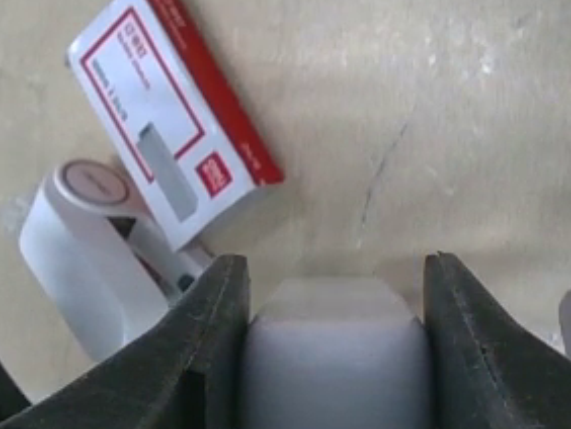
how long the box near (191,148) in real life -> 0.068 m
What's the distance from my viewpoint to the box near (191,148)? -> 0.240 m
